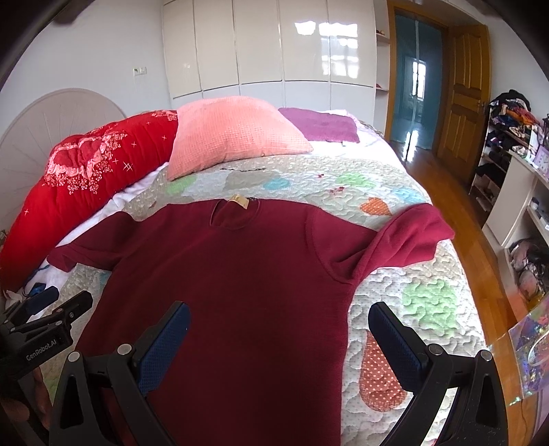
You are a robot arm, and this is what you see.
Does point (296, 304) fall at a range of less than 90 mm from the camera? No
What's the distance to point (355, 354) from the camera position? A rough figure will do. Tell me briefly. The camera sees point (355, 354) at a depth of 185 mm.
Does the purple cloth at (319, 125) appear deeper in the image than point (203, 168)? Yes
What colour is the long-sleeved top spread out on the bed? Dark maroon
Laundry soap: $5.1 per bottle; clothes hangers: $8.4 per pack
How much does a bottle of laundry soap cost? $5.1 per bottle
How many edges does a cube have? 12 edges
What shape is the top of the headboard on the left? It has a rounded, curved top.
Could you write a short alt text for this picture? Two black robotic grippers reach toward a long-sleeved top laid out on a bed.
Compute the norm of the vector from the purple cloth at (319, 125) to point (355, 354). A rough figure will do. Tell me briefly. As the crow flies, the purple cloth at (319, 125) to point (355, 354) is 785 mm.
